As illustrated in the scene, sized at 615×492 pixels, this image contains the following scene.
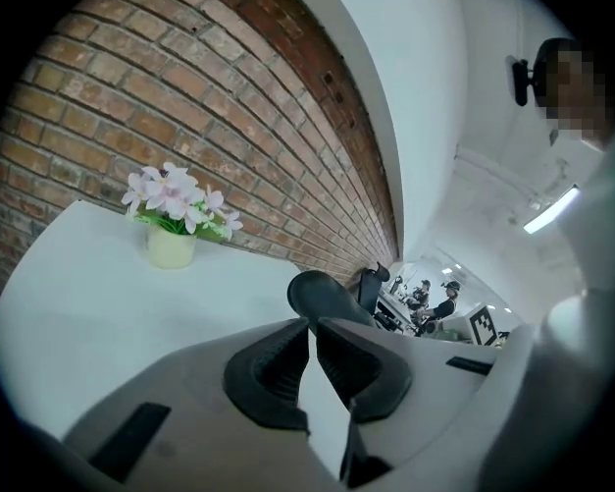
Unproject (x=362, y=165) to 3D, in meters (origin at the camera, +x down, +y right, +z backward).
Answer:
(-0.381, 0.259, -0.631)

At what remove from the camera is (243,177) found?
0.374 meters

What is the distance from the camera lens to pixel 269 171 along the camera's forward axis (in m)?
0.409

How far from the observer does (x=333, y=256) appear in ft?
3.205

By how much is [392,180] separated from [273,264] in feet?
2.487

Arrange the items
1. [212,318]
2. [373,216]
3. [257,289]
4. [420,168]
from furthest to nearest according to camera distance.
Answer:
[373,216]
[420,168]
[257,289]
[212,318]

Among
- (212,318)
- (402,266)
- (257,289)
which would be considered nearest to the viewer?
(212,318)

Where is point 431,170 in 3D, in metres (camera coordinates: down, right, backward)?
(-0.579, 0.941, -0.867)

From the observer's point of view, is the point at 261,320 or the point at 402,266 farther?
the point at 402,266

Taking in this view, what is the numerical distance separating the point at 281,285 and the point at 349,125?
0.638m

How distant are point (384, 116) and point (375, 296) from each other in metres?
1.698

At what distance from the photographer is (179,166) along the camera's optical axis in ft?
0.850

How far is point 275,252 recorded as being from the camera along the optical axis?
0.620 m

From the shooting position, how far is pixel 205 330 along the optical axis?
0.202 metres

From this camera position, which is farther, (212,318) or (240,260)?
(240,260)

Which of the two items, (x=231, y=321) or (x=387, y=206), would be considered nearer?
(x=231, y=321)

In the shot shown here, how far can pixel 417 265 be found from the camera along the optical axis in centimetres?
374.9

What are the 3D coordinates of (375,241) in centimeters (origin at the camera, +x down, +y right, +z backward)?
(-4.6, 63.0, -131.6)

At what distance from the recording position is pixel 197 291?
0.253 metres

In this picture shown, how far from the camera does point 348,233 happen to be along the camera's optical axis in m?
0.916

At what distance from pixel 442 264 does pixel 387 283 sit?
2.302m

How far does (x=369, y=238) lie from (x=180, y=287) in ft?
4.020

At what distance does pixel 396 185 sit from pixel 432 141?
40.1 cm
